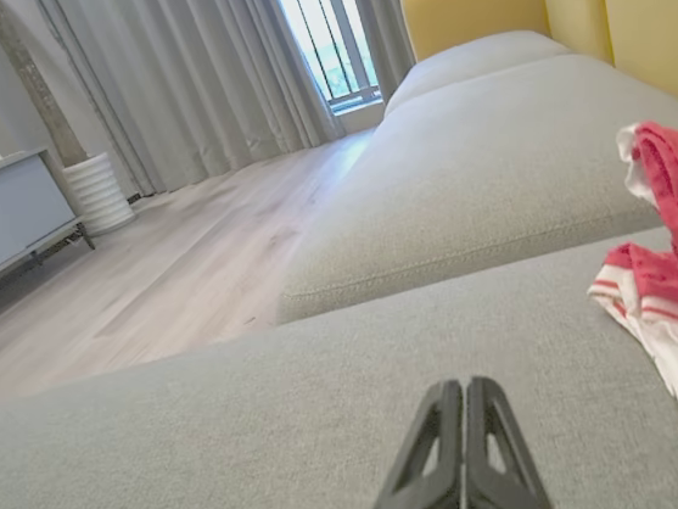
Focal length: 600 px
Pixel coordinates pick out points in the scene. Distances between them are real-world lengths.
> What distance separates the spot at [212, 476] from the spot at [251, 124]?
3.8 meters.
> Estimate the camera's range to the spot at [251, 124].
4.0 meters.
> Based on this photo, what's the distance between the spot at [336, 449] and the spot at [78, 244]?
3.4 meters.
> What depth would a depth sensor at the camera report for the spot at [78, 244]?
3.4 meters.
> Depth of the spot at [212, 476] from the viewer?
0.3 meters.
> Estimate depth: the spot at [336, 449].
0.3 meters.
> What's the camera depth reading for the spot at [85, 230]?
3.2 meters.
